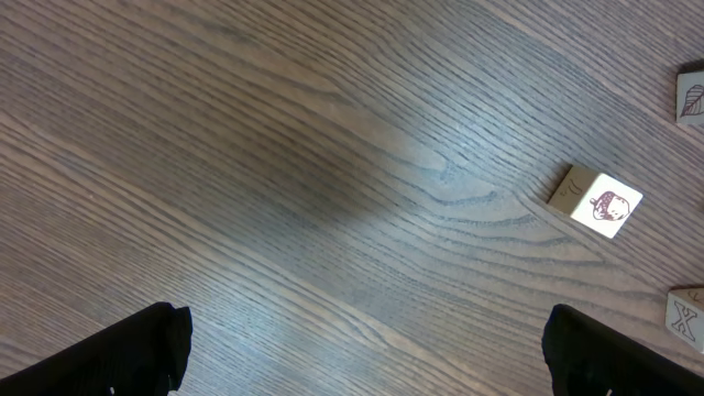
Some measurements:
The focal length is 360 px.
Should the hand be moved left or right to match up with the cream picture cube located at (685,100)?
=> Confirmed: right.
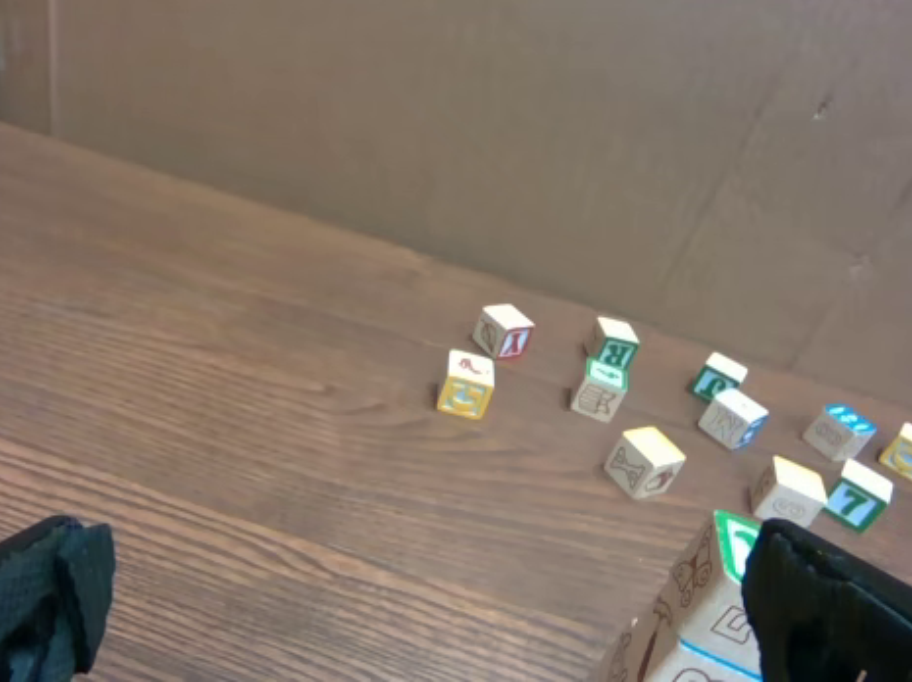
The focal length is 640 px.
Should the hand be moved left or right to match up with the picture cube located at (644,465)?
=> Confirmed: right.
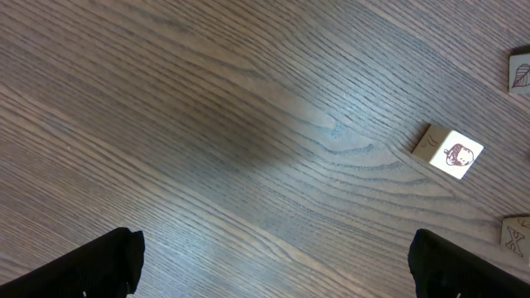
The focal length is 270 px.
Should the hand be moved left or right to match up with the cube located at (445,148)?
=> Confirmed: right.
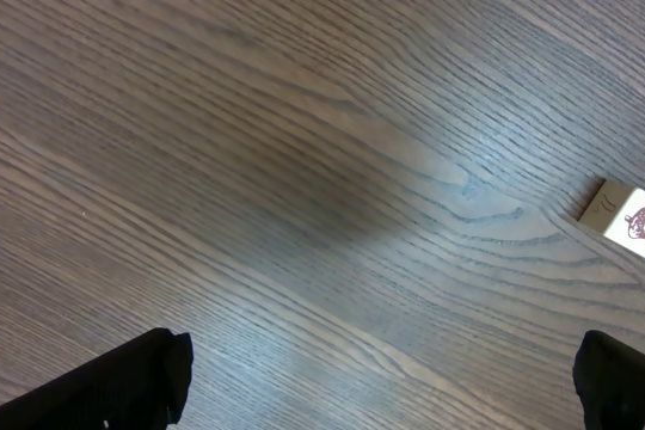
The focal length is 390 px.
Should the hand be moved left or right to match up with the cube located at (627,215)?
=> Confirmed: right.
